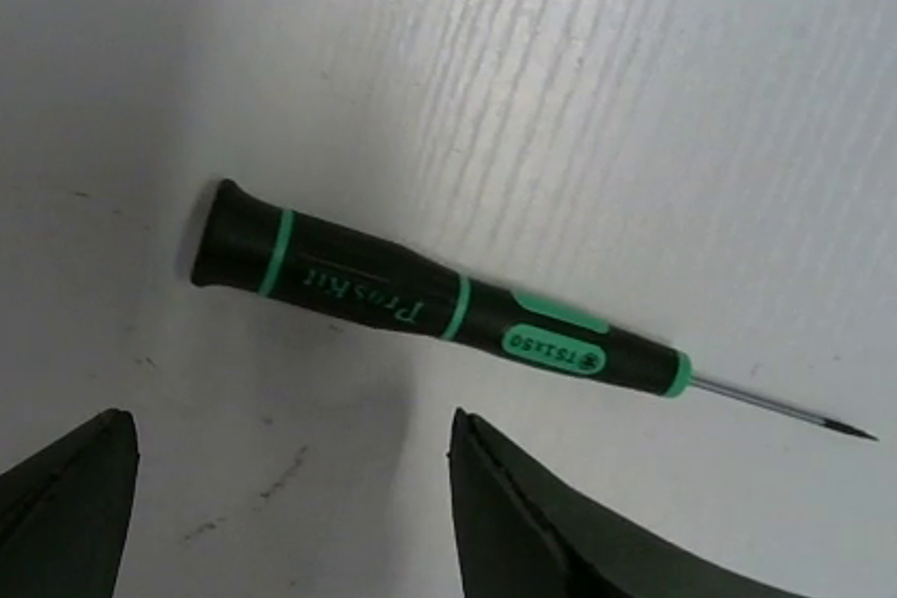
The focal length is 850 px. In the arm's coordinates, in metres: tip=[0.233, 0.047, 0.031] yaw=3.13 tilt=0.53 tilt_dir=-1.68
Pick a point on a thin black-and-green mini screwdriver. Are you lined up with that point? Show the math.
Thin black-and-green mini screwdriver: at (261, 248)
Where the gripper would land: (288, 375)
Offset right in the image ≈ -0.004 m
Offset up in the image ≈ 0.031 m
Image right, in the arm's axes = (cos(yaw), sin(yaw)) = (cos(3.13), sin(3.13)) = (-1.000, 0.012)
Image up, in the arm's axes = (-sin(yaw), cos(yaw)) = (-0.012, -1.000)
Move = offset right × image right + offset up × image up = -0.004 × (-1.000, 0.012) + 0.031 × (-0.012, -1.000) = (0.004, -0.031) m
New position = tip + move = (0.233, 0.047) + (0.004, -0.031) = (0.237, 0.016) m
Distance to move = √(0.004² + (-0.031)²) = 0.031 m
Lined up (within 0.02 m)? 0.031 ≥ 0.02, so no
